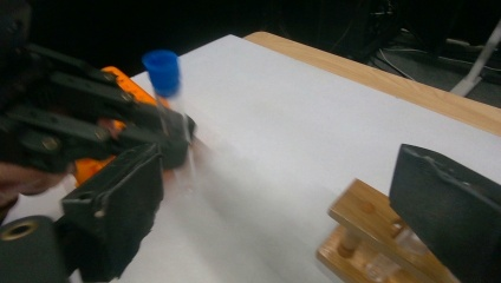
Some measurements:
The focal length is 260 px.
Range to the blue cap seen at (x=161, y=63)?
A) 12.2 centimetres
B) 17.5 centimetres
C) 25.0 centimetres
A) 12.2 centimetres
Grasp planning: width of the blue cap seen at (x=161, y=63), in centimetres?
1.4 centimetres
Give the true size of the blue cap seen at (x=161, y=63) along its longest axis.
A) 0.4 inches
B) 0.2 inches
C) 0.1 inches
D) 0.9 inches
D) 0.9 inches
